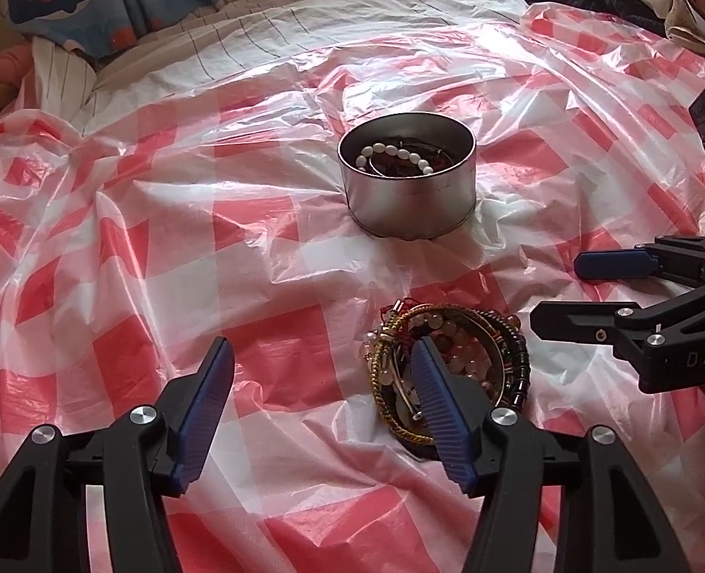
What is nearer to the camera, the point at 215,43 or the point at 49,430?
the point at 49,430

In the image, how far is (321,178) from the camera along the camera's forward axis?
0.274 meters

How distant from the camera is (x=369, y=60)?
1.335 feet

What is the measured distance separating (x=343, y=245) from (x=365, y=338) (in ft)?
0.217

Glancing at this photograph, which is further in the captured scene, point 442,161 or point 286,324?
point 442,161

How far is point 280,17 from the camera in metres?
0.587

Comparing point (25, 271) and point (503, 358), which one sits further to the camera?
point (25, 271)

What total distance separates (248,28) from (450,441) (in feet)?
2.588

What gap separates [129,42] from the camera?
58.8cm

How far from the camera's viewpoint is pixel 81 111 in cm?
47.9

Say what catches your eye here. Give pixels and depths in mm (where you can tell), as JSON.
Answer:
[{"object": "round metal tin", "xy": [405, 187], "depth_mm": 212}, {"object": "white bead bracelet", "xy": [396, 158]}, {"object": "red-and-white checked plastic sheet", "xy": [86, 281], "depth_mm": 207}]

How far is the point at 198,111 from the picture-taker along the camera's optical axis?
0.379 metres

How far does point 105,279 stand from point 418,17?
707 mm

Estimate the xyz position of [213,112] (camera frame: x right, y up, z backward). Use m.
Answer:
(-0.166, 0.209, -0.379)

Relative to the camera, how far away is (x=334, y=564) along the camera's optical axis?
0.115 metres

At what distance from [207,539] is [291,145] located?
286mm

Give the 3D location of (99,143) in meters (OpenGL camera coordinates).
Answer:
(-0.331, 0.183, -0.366)

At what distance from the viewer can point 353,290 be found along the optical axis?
0.659 ft
